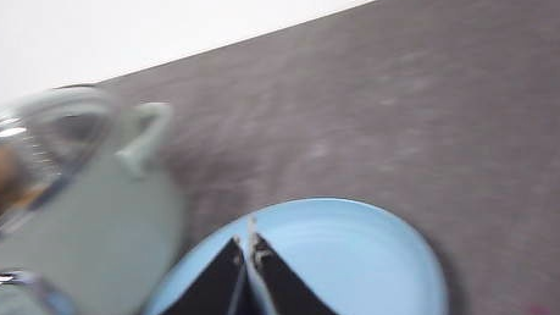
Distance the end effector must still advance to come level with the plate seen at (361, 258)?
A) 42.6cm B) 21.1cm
B

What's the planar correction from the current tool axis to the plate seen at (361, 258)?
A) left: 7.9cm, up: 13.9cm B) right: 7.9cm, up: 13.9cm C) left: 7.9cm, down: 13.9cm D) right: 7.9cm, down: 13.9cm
D

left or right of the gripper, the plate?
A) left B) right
B

